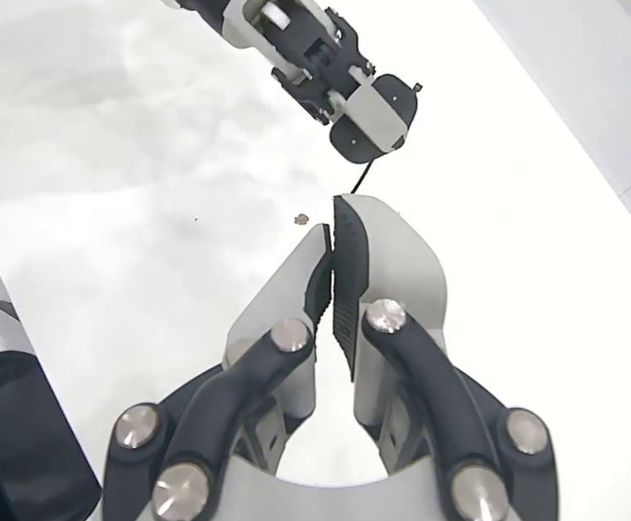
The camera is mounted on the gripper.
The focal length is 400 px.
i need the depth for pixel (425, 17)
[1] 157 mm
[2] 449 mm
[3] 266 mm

2

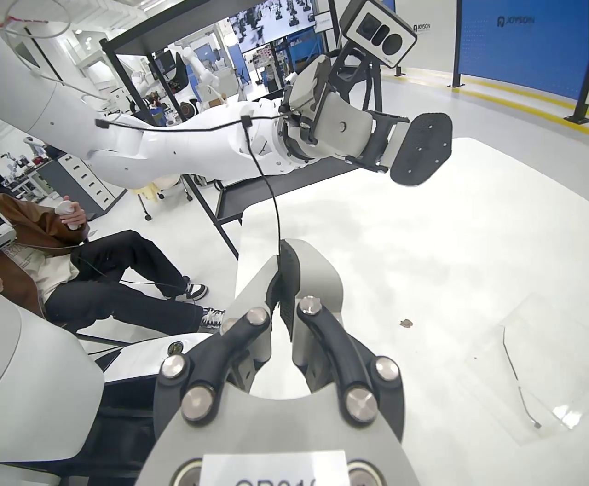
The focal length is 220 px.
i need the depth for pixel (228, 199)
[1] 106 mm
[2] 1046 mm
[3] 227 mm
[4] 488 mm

2

